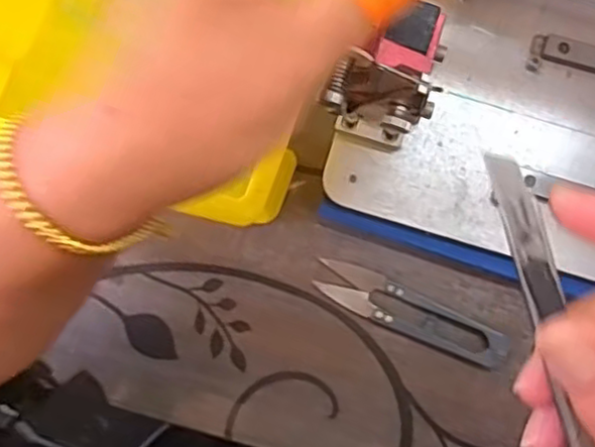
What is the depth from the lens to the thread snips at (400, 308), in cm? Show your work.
Opposite edges: (320, 264), (509, 348)
Physical size parallel to the image plane ≈ 10.6 cm
Apparent size = √((509 − 320)² + (348 − 264)²) = 207 px
Focal length ≈ 690 px
Depth = focal length × physical size / apparent size = 690 × 10.6 / 207 = 35.3 cm
